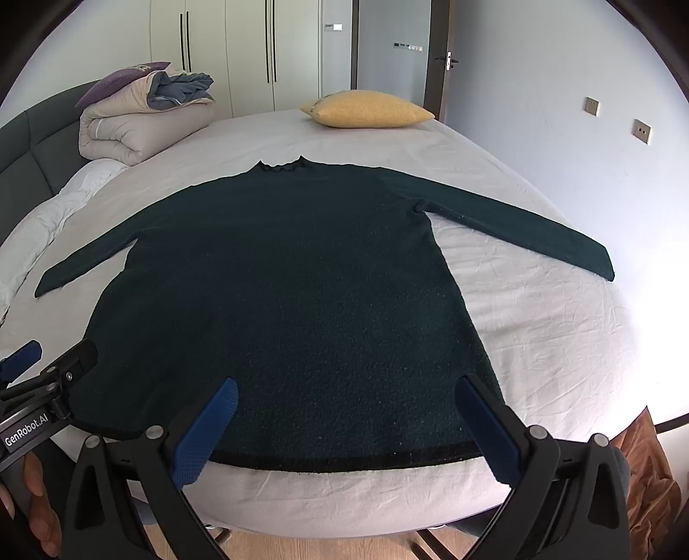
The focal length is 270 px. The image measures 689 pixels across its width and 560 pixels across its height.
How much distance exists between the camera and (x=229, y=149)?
682mm

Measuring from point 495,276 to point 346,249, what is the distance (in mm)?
190

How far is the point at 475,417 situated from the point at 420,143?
0.81 meters

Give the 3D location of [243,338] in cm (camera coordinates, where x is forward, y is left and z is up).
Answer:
(22.5, 9.1, -3.7)

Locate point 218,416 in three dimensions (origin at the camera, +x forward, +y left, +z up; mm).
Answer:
(90, 50, -48)

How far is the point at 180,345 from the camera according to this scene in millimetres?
216

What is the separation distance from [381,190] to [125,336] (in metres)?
0.42

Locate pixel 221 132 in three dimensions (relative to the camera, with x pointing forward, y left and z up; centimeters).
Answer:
(93.9, 55.6, 75.4)

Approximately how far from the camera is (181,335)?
8.83 inches

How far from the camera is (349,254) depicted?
30.4 centimetres

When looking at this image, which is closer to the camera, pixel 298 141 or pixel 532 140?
pixel 298 141

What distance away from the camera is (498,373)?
0.668 feet

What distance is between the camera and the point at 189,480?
0.197 ft

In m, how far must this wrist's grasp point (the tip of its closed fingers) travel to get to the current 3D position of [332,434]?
0.07

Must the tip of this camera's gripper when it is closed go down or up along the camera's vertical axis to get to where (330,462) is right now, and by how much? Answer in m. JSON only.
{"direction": "down", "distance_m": 0.077}

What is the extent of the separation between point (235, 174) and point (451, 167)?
0.51 metres

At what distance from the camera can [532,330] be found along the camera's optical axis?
0.768 feet

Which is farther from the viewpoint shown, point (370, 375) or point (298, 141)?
point (298, 141)

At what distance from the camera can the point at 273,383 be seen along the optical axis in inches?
7.77

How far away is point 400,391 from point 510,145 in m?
2.18

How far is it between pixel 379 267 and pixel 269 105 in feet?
7.81

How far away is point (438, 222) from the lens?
1.205ft

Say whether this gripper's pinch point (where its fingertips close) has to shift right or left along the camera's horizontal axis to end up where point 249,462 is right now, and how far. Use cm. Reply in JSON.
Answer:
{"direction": "left", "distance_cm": 6.8}

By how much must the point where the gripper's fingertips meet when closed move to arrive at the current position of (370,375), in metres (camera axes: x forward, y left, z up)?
(0.075, -0.020, -0.026)

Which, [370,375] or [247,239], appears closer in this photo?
[370,375]

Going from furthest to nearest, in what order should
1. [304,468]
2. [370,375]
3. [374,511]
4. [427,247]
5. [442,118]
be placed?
[442,118] → [427,247] → [370,375] → [304,468] → [374,511]

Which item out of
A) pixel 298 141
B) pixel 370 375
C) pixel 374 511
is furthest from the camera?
pixel 298 141
